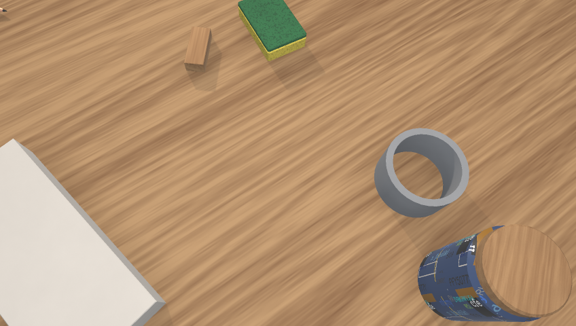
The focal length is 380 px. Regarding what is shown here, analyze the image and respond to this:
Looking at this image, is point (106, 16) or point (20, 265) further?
point (106, 16)

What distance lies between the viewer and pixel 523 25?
1.841 feet

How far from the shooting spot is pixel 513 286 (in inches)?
11.22

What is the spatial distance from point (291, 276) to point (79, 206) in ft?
0.80

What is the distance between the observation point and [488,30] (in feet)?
1.82

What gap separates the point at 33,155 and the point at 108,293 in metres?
0.19

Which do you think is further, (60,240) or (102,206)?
(102,206)

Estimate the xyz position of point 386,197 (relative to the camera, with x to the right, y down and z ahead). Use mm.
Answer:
(112, 39, 434)

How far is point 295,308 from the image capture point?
1.298ft

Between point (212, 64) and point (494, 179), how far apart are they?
0.38 metres

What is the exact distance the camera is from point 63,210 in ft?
1.25

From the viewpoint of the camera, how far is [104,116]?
1.532 ft

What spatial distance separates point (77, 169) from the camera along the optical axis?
43.9 cm

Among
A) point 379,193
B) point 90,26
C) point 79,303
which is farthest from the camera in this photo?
point 90,26

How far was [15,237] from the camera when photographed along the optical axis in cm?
37.0

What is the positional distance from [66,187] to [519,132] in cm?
55.7

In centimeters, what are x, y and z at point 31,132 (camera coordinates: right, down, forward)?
(-30.5, -3.6, 45.3)
